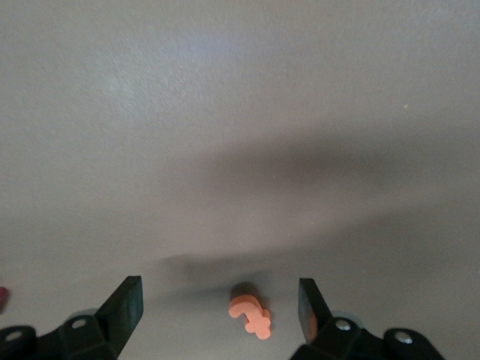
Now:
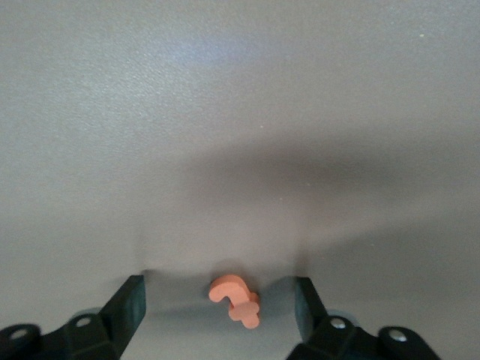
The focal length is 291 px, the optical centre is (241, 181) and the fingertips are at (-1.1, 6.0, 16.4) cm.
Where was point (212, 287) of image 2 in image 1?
[231, 306]
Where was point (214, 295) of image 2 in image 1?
[233, 312]
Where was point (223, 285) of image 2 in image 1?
[240, 304]
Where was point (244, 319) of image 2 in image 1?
[258, 331]
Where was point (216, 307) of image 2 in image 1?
[234, 320]
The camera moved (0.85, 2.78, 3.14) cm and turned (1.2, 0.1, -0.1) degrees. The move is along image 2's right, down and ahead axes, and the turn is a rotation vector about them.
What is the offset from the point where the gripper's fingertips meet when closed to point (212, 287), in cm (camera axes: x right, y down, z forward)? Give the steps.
Match in image 1: (231, 306)
Lens distortion: small
Corrected for the turn = (231, 306) rotated by (-1.2, -0.1, 0.1) degrees = (230, 313)
Parallax in y = 313 - 287 = 26 px
Pixels from centre = 313 - 181 = 132 px
Depth = (focal length × move down - pixels from centre × move ahead) / parallax = (291 × 2.78 - 132 × 3.14) / 26 = (808.98 - 414.48) / 26 = 394.5 / 26 = 15.2 cm
Right of the camera = (x - centre x) × depth / focal length = (212 - 241) × 15.2 / 291 = -1.5 cm
Down from the camera = (y - centre y) × depth / focal length = (287 - 181) × 15.2 / 291 = 5.5 cm
From the fingertips = (right, down, depth) - fingertips = (-1.5, 5.5, 15.2) - (-1.1, 6.0, 16.4) = (-0.4, -0.5, -1.2) cm
Is that point where the fingertips would close? yes
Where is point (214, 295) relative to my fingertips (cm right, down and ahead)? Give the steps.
Match in image 1: (233, 312)
Lens distortion: small
Corrected for the turn = (233, 312) rotated by (-1.2, -0.1, 0.1) degrees = (232, 319)
Parallax in y = 319 - 295 = 24 px
Pixels from centre = 319 - 181 = 138 px
Depth = (focal length × move down - pixels from centre × move ahead) / parallax = (291 × 2.78 - 138 × 3.14) / 24 = (808.98 - 433.32) / 24 = 375.66 / 24 = 15.7 cm
Right of the camera = (x - centre x) × depth / focal length = (214 - 241) × 15.7 / 291 = -1.5 cm
Down from the camera = (y - centre y) × depth / focal length = (295 - 181) × 15.7 / 291 = 6.2 cm
From the fingertips = (right, down, depth) - fingertips = (-1.5, 6.2, 15.7) - (-1.1, 6.0, 16.4) = (-0.4, 0.2, -0.7) cm
Is that point where the fingertips would close? yes
